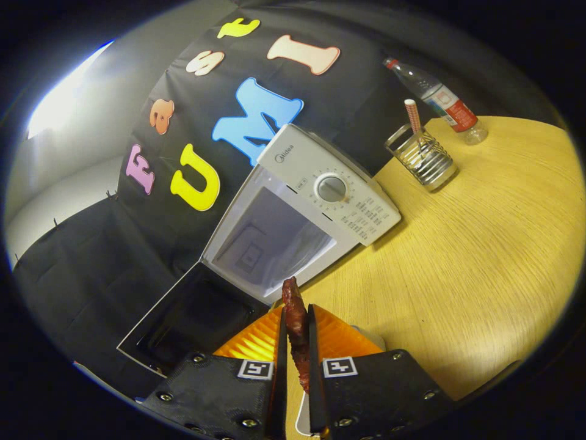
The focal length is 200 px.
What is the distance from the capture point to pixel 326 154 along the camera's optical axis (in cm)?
24.7

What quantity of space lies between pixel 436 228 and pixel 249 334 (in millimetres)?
249

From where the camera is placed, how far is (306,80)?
0.523 metres

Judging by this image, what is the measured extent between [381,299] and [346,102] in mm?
626

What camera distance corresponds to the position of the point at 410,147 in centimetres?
23.7

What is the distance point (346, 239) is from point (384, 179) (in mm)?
276

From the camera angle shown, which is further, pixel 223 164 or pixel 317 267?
pixel 223 164

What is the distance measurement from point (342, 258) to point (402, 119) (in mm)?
510

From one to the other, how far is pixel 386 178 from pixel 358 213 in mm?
266

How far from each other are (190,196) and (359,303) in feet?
3.048

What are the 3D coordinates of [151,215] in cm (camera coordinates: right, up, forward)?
(-86.8, 4.2, 100.8)

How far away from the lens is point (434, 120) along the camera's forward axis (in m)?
0.418

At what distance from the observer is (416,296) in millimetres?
166

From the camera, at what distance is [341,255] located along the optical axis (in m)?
0.333

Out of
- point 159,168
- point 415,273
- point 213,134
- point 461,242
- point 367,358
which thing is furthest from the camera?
point 159,168

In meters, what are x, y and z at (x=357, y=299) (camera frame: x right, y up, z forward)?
(0.088, -0.124, 0.245)

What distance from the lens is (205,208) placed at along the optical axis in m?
0.893

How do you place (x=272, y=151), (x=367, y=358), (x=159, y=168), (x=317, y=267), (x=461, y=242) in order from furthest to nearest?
1. (x=159, y=168)
2. (x=317, y=267)
3. (x=272, y=151)
4. (x=461, y=242)
5. (x=367, y=358)

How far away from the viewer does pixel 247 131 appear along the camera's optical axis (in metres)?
0.686

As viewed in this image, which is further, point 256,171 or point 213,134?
point 213,134

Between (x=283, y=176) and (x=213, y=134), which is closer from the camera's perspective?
(x=283, y=176)

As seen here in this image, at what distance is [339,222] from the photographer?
0.292m

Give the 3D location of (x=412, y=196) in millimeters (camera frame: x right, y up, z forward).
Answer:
(216, 51, 315)
